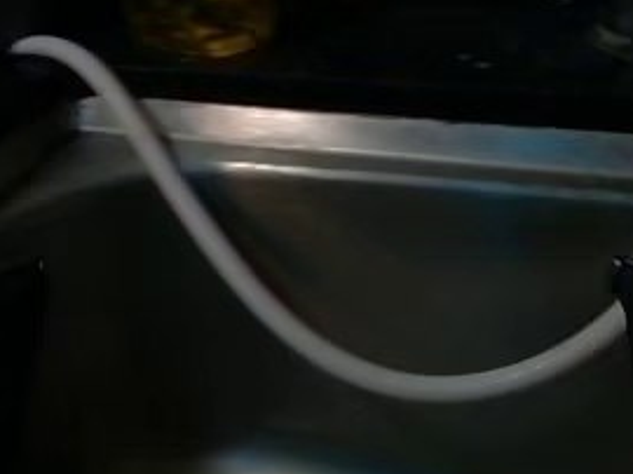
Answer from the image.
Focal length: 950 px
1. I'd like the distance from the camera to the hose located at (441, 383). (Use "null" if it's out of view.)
408 millimeters.
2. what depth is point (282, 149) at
427 millimeters.
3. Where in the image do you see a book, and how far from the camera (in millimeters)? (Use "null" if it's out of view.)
null
